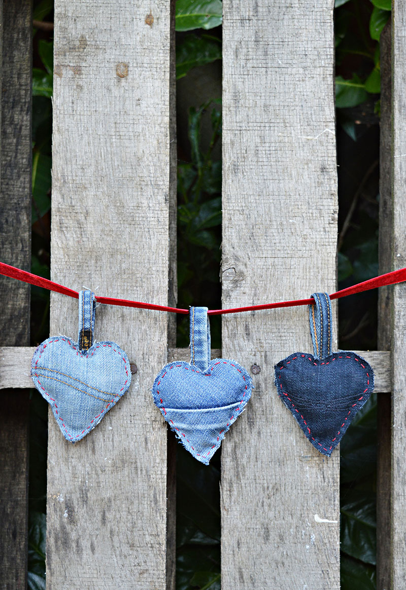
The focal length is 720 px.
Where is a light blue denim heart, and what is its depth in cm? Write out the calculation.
Pixel: (201, 392)
Opposite edges: (202, 307), (202, 462)
Size in the image = 462 - 307 = 155 px
Real size ≈ 13.0 cm
Depth = focal length * real size / size in the image = 720 * 13.0 / 155 = 60.4 cm
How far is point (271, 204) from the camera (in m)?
0.619
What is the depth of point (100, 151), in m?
0.620
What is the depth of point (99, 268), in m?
0.620
